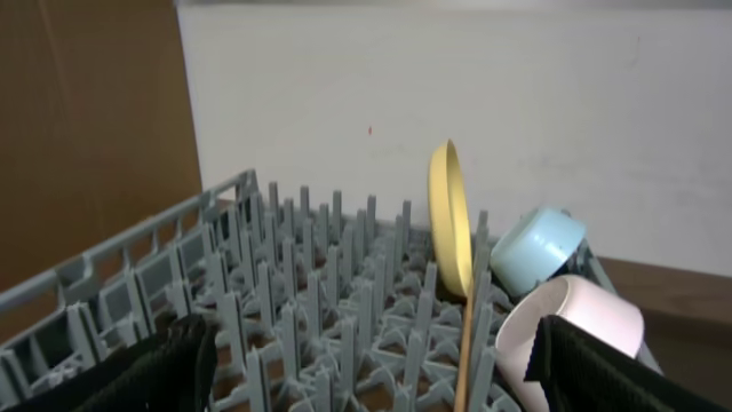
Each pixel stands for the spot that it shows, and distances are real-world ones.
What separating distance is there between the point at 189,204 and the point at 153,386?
0.442 m

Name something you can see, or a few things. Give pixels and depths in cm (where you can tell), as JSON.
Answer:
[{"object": "plate", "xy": [450, 223], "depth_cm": 35.3}, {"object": "pegs", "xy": [286, 299]}]

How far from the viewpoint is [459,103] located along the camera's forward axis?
1.873 ft

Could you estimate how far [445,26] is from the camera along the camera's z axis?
0.540 metres

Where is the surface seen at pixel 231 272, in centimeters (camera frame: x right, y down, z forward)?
(-17.6, 8.5, 47.4)

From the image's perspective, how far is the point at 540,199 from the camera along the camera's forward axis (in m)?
0.589

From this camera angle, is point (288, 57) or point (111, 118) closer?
point (111, 118)

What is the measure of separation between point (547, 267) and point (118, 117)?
612mm

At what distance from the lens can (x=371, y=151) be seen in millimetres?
629

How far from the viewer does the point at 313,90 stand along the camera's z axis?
2.022 feet

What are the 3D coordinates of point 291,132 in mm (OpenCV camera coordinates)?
(-137, -130, 653)

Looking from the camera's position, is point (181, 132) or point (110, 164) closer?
point (110, 164)

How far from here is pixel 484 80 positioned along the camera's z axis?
0.551 meters

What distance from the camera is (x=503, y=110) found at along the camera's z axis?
559 mm

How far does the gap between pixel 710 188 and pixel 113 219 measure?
34.62 inches

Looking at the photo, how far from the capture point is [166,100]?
0.624 meters

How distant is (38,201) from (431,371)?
1.676 ft

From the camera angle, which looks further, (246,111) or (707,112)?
(246,111)
